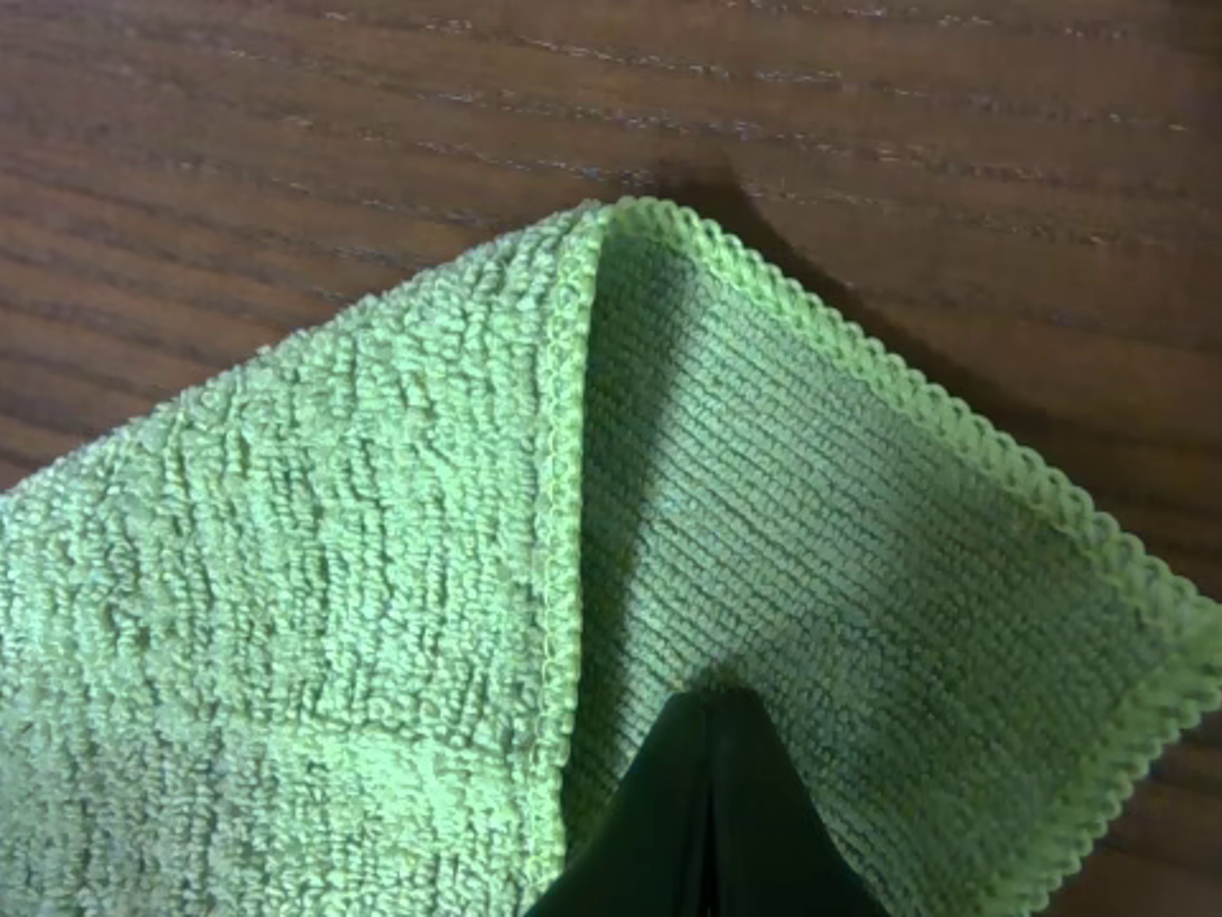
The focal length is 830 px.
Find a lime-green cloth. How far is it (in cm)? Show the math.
Pixel: (309, 635)
Edges: (573, 840), (575, 211)
Apparent size = √((575 − 573)² + (840 − 211)²) = 629 px
True size ≈ 7.7 cm
Depth = focal length × true size ÷ apparent size = 830 × 7.7 ÷ 629 = 10.2 cm
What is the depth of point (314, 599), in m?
0.106
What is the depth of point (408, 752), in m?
0.104
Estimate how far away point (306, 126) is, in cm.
11.0
